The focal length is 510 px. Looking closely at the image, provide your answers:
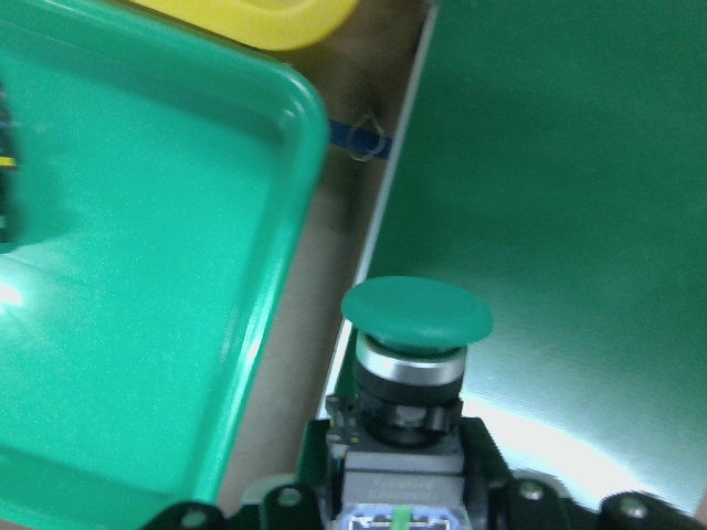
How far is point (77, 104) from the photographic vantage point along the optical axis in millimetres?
226

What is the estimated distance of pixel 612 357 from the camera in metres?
0.182

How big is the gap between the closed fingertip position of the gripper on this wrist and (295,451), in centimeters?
12.3

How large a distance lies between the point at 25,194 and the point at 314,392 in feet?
0.541

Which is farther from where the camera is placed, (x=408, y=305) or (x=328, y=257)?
(x=328, y=257)

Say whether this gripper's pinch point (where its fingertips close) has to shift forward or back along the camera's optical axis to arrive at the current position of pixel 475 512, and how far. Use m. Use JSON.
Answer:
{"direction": "back", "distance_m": 0.032}

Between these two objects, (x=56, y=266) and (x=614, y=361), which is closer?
(x=614, y=361)

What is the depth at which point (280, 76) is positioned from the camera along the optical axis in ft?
0.659

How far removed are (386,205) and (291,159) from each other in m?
0.060

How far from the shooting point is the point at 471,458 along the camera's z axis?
13.4 cm

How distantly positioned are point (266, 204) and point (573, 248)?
0.131 m

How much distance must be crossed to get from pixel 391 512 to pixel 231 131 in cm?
17.0

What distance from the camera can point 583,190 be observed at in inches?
6.71

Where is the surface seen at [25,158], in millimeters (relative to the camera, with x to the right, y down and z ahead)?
(-150, -48, 232)

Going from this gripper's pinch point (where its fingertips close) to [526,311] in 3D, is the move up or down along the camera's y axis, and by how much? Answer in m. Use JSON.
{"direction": "up", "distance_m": 0.041}

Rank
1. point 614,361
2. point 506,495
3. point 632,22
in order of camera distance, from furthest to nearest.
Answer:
point 614,361
point 632,22
point 506,495

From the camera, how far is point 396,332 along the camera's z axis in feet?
0.419

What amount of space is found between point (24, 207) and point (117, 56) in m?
0.083

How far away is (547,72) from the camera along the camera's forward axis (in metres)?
0.163

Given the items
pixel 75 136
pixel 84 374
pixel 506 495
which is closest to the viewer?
pixel 506 495

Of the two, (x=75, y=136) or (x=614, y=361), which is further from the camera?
(x=75, y=136)

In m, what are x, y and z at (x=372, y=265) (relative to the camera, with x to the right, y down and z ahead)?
(0.006, 0.000, 0.176)

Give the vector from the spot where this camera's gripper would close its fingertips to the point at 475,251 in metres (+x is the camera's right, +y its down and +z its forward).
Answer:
(0.029, -0.062, 0.015)

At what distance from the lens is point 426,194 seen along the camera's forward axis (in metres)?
0.171

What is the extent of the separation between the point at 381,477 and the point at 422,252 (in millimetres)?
76

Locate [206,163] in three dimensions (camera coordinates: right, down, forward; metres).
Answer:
(-0.068, -0.046, 0.232)

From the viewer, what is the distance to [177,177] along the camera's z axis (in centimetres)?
23.4
